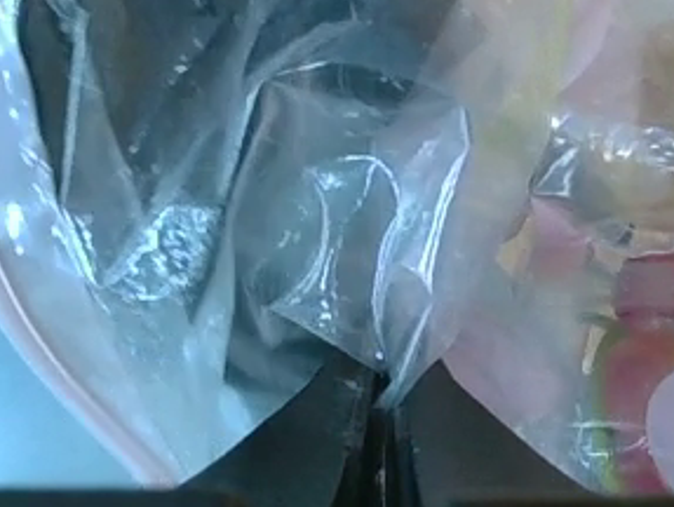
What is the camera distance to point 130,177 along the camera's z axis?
13.6cm

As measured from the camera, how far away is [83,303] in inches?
5.32

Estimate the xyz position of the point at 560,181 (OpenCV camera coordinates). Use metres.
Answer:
(0.044, -0.014, 0.177)

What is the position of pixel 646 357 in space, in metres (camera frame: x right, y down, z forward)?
(0.061, 0.021, 0.176)

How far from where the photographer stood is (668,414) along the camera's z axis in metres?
0.174

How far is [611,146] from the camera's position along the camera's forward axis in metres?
0.173

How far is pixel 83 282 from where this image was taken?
135mm

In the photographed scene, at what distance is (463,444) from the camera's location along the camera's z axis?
0.288ft

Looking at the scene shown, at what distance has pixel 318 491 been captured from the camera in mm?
76

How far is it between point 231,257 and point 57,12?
43 mm

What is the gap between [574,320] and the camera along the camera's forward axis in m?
0.179

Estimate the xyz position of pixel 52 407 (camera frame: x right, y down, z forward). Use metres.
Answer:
(-0.151, 0.082, 0.499)

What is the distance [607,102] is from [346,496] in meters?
0.125

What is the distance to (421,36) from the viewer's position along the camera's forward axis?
158 mm

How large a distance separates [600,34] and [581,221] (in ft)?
0.136
